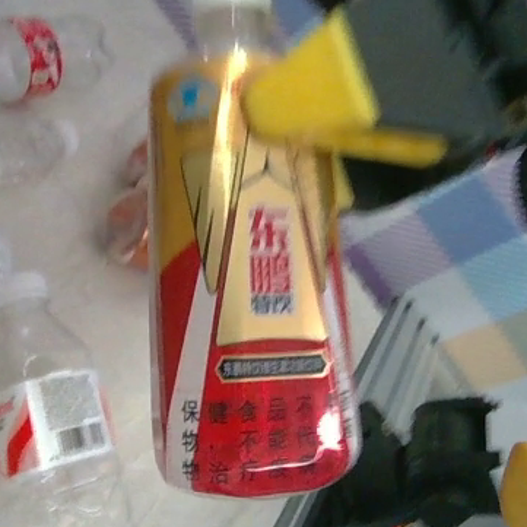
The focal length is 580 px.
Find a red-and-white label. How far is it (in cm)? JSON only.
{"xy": [37, 34], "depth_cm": 43.0}
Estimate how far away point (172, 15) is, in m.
0.756
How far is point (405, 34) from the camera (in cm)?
16.8
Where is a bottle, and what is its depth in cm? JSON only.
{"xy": [254, 402], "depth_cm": 17.4}
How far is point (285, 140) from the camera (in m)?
0.183
